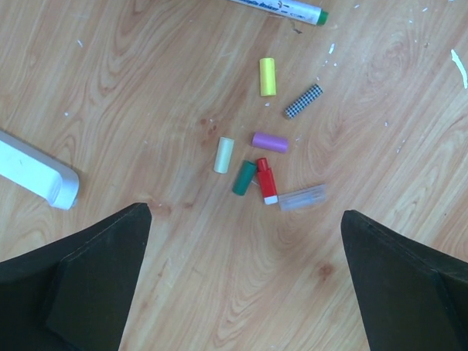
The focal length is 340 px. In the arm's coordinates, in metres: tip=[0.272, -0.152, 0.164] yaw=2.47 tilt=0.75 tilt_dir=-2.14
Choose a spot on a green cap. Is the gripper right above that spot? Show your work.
Green cap: at (249, 168)
Where the gripper would land: (261, 172)
Gap right in the picture ≈ -0.010 m
Gap up in the picture ≈ 0.003 m
Picture right, in the arm's axes = (cos(yaw), sin(yaw)) = (cos(2.47), sin(2.47)) = (-0.783, 0.622)
Picture up, in the arm's axes = (-sin(yaw), cos(yaw)) = (-0.622, -0.783)
Move = gap right * picture right + gap up * picture up = -0.010 * (-0.783, 0.622) + 0.003 * (-0.622, -0.783) = (0.006, -0.009) m
Goal = tip + move = (0.272, -0.152) + (0.006, -0.009) = (0.278, -0.161) m
Distance to move = sqrt(0.006^2 + (-0.009)^2) = 0.011 m
Lined up (within 0.02 m)? 0.011 < 0.02, so yes
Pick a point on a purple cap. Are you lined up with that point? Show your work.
Purple cap: at (264, 141)
Where the gripper would land: (261, 172)
Gap right in the picture ≈ 0.003 m
Gap up in the picture ≈ 0.027 m
Picture right, in the arm's axes = (cos(yaw), sin(yaw)) = (cos(2.47), sin(2.47)) = (-0.783, 0.622)
Picture up, in the arm's axes = (-sin(yaw), cos(yaw)) = (-0.622, -0.783)
Move = gap right * picture right + gap up * picture up = 0.003 * (-0.783, 0.622) + 0.027 * (-0.622, -0.783) = (-0.019, -0.019) m
Goal = tip + move = (0.272, -0.152) + (-0.019, -0.019) = (0.253, -0.171) m
Distance to move = sqrt((-0.019)^2 + (-0.019)^2) = 0.027 m
Lined up (within 0.02 m)? 0.027 >= 0.02, so no
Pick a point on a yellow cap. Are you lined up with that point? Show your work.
Yellow cap: at (267, 63)
Where the gripper would land: (261, 172)
Gap right in the picture ≈ 0.003 m
Gap up in the picture ≈ 0.092 m
Picture right, in the arm's axes = (cos(yaw), sin(yaw)) = (cos(2.47), sin(2.47)) = (-0.783, 0.622)
Picture up, in the arm's axes = (-sin(yaw), cos(yaw)) = (-0.622, -0.783)
Move = gap right * picture right + gap up * picture up = 0.003 * (-0.783, 0.622) + 0.092 * (-0.622, -0.783) = (-0.060, -0.070) m
Goal = tip + move = (0.272, -0.152) + (-0.060, -0.070) = (0.212, -0.222) m
Distance to move = sqrt((-0.060)^2 + (-0.070)^2) = 0.092 m
Lined up (within 0.02 m)? 0.092 >= 0.02, so no
